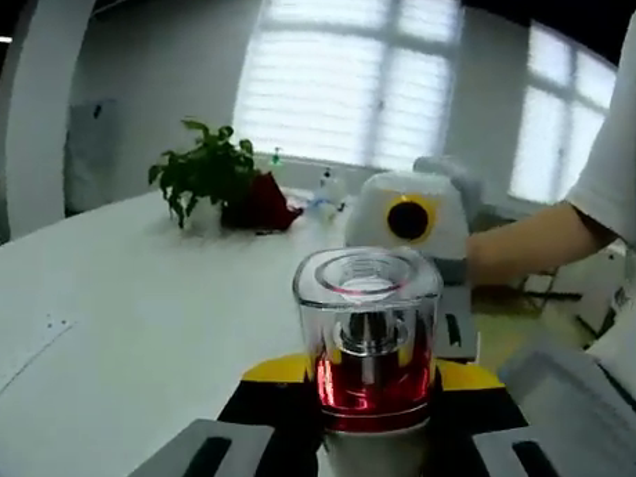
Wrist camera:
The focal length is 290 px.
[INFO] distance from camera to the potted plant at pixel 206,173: 2.7 feet
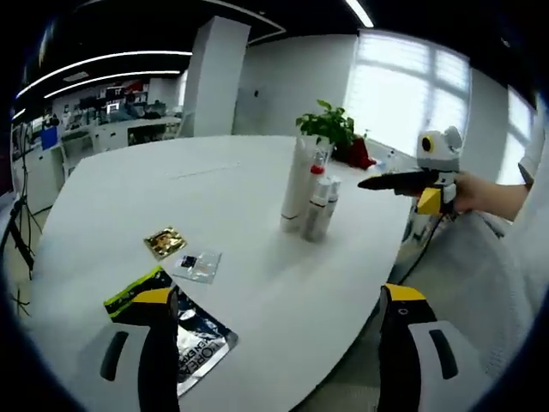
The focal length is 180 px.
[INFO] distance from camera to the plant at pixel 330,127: 3.1 feet
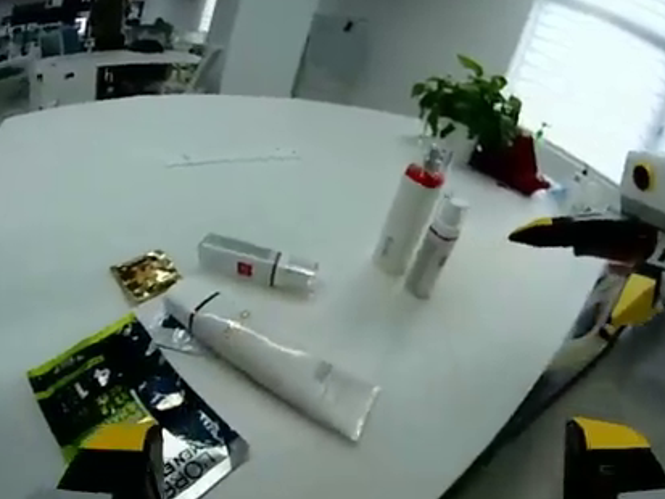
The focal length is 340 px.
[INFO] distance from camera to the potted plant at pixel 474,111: 3.0 feet
